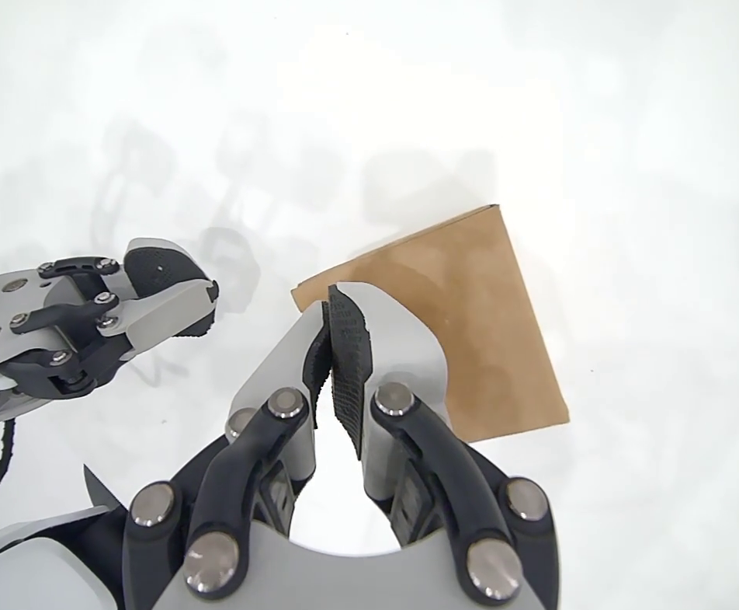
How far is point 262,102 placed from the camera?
0.699 feet

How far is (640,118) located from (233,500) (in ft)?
0.71

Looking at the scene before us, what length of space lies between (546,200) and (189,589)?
0.658ft

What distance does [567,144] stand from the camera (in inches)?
6.97

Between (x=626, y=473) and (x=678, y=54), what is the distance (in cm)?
21.6

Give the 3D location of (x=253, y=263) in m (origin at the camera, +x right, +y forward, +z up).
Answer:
(-0.078, 0.242, 0.027)

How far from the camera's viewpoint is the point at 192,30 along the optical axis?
0.698 feet

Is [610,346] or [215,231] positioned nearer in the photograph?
[610,346]

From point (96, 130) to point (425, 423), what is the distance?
302 mm

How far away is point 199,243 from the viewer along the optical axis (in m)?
0.25

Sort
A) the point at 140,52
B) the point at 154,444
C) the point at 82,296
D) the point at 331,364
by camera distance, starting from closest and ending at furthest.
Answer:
the point at 331,364, the point at 82,296, the point at 140,52, the point at 154,444

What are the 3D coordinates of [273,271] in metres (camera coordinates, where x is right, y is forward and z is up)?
(-0.064, 0.239, 0.022)

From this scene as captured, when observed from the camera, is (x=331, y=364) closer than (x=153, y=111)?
Yes

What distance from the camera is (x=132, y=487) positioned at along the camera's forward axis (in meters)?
0.34

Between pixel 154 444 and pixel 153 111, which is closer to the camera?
pixel 153 111

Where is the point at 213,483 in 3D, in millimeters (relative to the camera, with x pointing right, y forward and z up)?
(-28, 65, -32)

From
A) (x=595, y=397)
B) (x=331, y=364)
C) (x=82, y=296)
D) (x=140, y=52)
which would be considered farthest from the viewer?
(x=140, y=52)

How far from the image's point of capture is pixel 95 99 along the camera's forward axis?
0.792 ft

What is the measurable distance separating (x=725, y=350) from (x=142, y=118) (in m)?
0.36

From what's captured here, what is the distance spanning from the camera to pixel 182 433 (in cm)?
30.0

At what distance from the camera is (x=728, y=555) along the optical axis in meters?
0.20

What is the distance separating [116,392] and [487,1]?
0.38m

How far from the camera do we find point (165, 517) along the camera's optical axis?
0.07 metres
